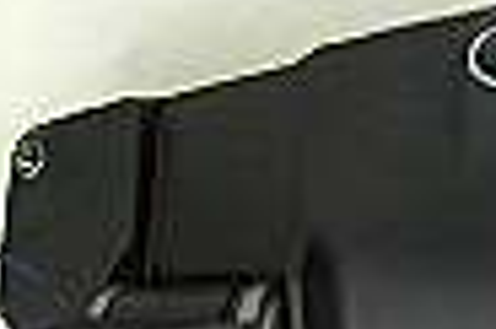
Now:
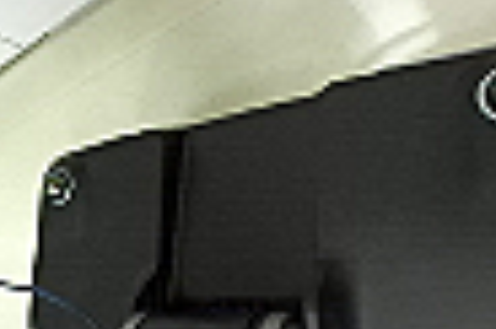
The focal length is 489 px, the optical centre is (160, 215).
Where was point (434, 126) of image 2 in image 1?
[423, 90]
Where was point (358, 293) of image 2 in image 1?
[343, 264]
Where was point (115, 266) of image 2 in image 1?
[88, 241]
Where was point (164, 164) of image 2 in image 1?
[142, 136]
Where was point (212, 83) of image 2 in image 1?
[191, 57]
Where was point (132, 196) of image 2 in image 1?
[106, 168]
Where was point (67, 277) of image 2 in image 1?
[38, 252]
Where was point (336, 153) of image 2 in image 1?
[322, 119]
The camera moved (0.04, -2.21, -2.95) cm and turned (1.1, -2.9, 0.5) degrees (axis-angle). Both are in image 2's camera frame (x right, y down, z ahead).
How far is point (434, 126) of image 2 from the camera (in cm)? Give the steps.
Same point in image 1: (423, 90)
Lens distortion: small
With the camera's turn undone = (423, 90) rotated by (-1.1, 2.9, -0.5) degrees = (453, 94)
Shift in y = 94 - 126 = -32 px
Pixels from centre = 94 - 215 = -121 px
Depth = (focal length * move down - pixels from centre * move ahead) / shift = (489 * (-2.21) - (-121) * (-2.95)) / (-32) = (-1080.69 - 356.95) / (-32) = -1437.64 / (-32) = 44.9 cm
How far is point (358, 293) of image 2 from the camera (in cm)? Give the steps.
Same point in image 1: (343, 264)
Lens distortion: small
With the camera's turn undone = (343, 264) rotated by (-1.1, 2.9, -0.5) degrees = (373, 273)
Shift in y = 273 - 293 = -20 px
Pixels from centre = 273 - 215 = 58 px
Depth = (focal length * move down - pixels from centre * move ahead) / shift = (489 * (-2.21) - 58 * (-2.95)) / (-20) = (-1080.69 - (-171.1)) / (-20) = -909.59 / (-20) = 45.5 cm
